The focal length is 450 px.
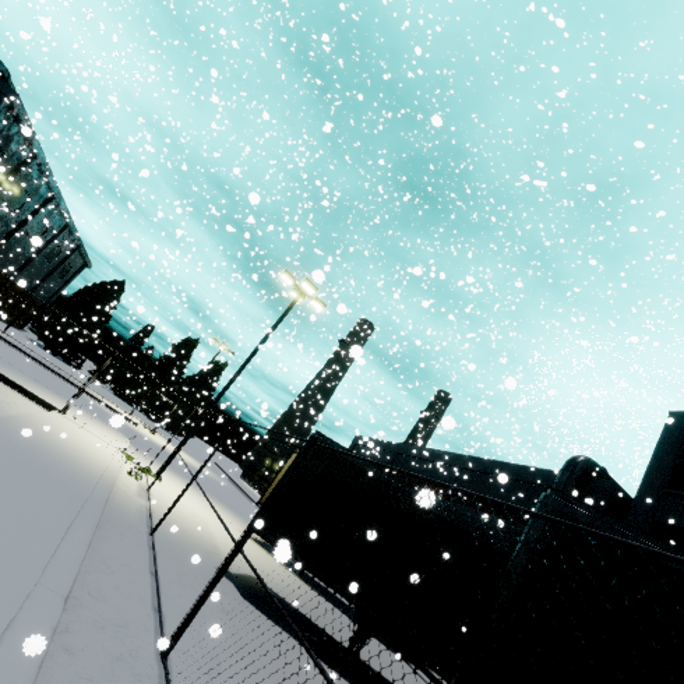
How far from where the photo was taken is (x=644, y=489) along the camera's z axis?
1840 centimetres

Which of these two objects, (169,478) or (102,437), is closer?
(102,437)

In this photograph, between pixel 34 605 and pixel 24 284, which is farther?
pixel 24 284

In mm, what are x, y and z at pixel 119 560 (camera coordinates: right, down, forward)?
(-3546, 3542, 7162)

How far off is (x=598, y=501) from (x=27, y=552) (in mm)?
22366

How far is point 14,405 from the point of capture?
14047 millimetres

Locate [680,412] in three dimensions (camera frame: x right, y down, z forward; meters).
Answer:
(15.89, 3.36, 19.58)

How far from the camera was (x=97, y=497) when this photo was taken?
912cm

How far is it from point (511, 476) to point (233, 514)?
16.0 m

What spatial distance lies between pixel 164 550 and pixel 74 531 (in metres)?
2.94

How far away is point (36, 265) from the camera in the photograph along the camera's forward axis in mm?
68578

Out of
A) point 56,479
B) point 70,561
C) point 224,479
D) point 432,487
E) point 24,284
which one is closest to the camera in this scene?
point 70,561

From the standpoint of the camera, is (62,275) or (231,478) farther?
(62,275)

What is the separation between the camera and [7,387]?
644 inches

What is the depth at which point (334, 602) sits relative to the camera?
16.5 metres

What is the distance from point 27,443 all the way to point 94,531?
406 cm

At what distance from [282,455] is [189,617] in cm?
5944

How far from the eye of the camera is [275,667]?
7.07m

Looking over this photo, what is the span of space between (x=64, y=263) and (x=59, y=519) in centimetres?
8030

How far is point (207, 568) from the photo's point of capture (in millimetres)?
9825

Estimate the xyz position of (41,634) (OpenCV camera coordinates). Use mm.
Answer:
(-2586, 2547, 3852)

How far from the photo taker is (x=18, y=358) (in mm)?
30559

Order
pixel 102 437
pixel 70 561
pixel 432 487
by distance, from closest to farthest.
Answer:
pixel 70 561, pixel 102 437, pixel 432 487
